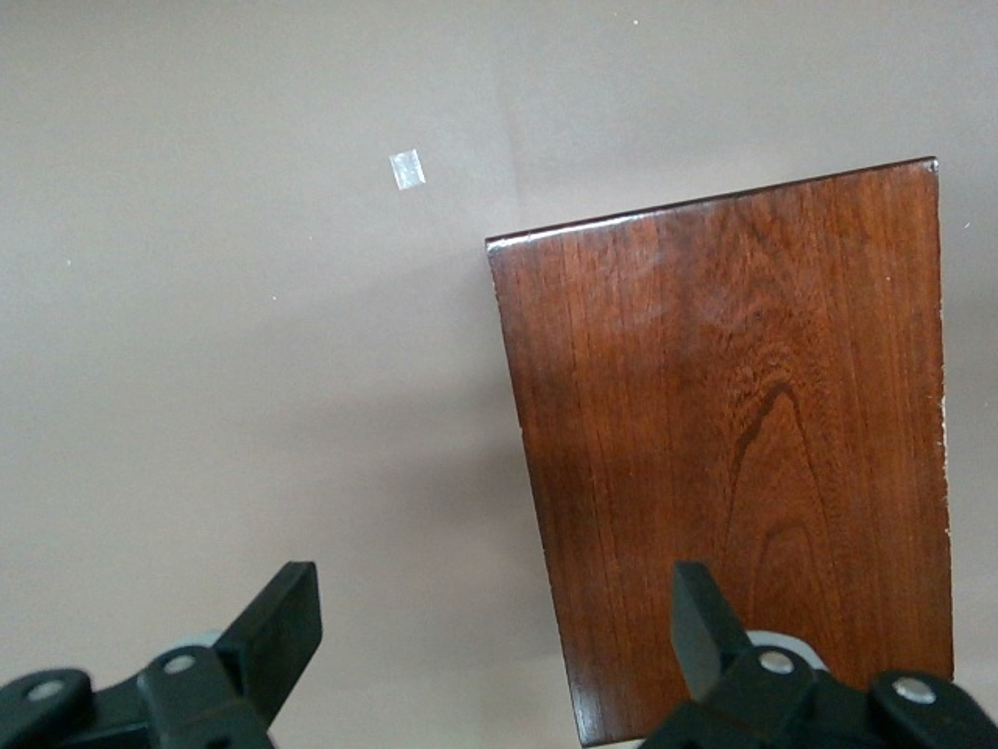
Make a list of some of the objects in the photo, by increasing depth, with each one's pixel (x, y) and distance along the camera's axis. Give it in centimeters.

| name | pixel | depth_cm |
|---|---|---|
| brown wooden board | [749, 386] | 35.6 |
| white tape piece | [407, 169] | 52.3 |

